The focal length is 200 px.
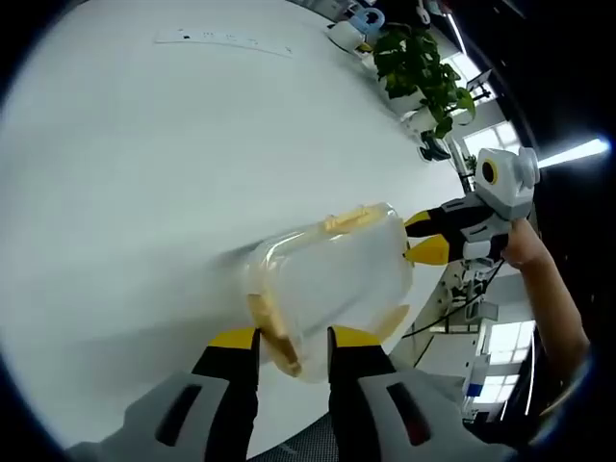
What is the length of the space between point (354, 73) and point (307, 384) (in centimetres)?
68.9

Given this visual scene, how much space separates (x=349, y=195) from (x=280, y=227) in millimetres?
127

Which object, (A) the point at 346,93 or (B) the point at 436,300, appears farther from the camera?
(B) the point at 436,300

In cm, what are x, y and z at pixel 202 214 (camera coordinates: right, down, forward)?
(-8.8, -1.6, 16.4)

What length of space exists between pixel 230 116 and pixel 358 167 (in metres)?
0.212

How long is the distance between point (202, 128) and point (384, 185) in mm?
315

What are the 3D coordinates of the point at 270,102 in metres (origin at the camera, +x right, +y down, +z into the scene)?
(-0.043, -0.176, 0.233)

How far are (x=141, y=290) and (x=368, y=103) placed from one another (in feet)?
1.826

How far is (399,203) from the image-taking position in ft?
1.246

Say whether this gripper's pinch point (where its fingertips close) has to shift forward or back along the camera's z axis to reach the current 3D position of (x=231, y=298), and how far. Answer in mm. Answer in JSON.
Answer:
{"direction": "forward", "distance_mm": 41}

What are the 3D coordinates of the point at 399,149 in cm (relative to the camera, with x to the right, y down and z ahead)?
(25.0, -21.4, 45.3)

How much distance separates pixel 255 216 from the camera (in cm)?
19.4

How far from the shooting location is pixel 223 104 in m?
0.192

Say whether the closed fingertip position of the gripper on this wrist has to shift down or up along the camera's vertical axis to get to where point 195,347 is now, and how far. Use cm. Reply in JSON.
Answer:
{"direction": "down", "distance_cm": 4.7}

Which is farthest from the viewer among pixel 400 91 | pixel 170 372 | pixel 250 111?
pixel 400 91

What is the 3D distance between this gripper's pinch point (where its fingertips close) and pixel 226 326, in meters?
0.078

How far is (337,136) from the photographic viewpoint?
300mm

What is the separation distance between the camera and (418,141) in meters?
0.604

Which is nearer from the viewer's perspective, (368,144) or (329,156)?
(329,156)

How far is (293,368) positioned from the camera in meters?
0.108

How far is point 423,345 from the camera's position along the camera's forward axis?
2.143 meters

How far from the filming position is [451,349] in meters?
1.913

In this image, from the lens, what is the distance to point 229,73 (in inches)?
7.96

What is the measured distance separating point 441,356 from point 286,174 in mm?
3120

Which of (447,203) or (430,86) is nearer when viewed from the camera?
(447,203)

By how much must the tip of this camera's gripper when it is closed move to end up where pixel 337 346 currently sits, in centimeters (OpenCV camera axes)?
(2.0, 0.6, -3.6)

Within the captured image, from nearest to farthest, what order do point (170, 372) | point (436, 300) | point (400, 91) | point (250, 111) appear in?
point (170, 372), point (250, 111), point (400, 91), point (436, 300)
